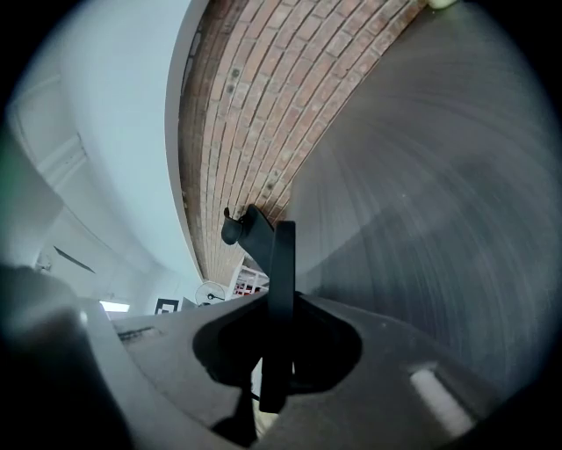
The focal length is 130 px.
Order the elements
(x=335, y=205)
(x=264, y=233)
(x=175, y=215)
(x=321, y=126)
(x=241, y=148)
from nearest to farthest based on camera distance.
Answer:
1. (x=335, y=205)
2. (x=321, y=126)
3. (x=241, y=148)
4. (x=264, y=233)
5. (x=175, y=215)

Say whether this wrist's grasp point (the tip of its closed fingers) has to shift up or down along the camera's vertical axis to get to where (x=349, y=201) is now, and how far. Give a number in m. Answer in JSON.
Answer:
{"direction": "up", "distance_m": 0.092}

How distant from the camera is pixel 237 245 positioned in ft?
4.64

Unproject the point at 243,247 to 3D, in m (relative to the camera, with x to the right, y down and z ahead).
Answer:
(-0.327, 0.188, 1.091)

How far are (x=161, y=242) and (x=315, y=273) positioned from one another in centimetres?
220.7

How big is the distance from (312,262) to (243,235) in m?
0.83

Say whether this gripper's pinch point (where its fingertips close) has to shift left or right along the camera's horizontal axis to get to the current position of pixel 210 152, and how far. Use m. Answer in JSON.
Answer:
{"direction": "left", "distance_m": 0.393}

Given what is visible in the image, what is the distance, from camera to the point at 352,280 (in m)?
0.14

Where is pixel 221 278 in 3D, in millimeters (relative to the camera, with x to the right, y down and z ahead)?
(-1447, 1267, 2894)

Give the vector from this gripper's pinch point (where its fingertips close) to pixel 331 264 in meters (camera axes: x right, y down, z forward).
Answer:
(0.081, 0.007, 0.082)

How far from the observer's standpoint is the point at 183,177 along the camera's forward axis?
0.78 m

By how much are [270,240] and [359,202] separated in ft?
2.18

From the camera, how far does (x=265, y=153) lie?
0.61 meters

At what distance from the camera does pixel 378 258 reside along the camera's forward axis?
0.398 feet

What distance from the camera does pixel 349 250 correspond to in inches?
6.62

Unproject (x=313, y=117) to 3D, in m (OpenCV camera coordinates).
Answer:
(0.130, -0.444, 0.449)

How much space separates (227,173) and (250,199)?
0.23 metres

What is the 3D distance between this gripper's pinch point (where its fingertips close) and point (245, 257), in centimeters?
159.9

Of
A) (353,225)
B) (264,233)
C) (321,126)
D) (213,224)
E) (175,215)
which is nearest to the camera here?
(353,225)

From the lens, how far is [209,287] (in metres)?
3.19

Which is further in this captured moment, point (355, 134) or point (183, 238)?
point (183, 238)

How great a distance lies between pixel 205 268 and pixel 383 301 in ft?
10.14

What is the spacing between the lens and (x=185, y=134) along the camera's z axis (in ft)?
1.79

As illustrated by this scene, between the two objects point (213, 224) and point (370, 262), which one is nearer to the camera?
point (370, 262)

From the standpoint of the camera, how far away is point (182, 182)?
820 mm

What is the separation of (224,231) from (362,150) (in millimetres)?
923

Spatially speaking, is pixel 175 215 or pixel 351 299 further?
pixel 175 215
